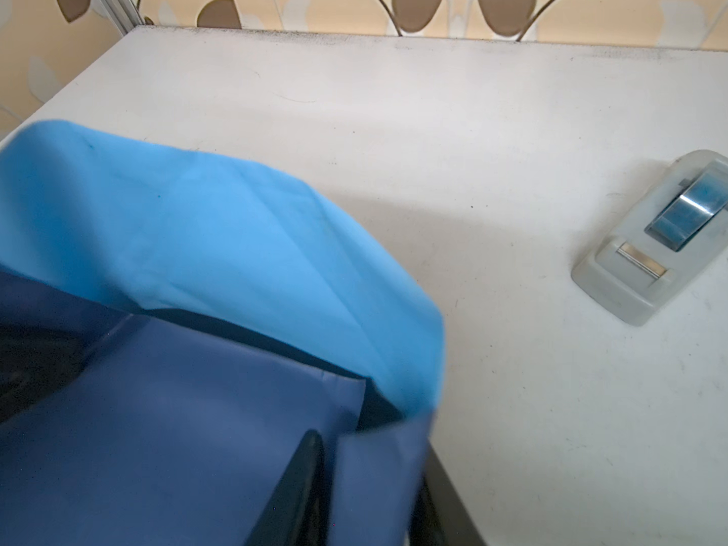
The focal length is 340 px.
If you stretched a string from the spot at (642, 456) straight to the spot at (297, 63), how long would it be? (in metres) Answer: roughly 0.50 m
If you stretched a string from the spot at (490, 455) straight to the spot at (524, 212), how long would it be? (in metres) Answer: roughly 0.17 m
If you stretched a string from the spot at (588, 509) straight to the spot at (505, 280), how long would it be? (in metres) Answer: roughly 0.13 m
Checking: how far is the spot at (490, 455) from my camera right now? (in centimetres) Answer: roughly 20 cm
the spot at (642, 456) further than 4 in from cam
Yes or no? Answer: yes
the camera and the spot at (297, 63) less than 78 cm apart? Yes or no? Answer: yes
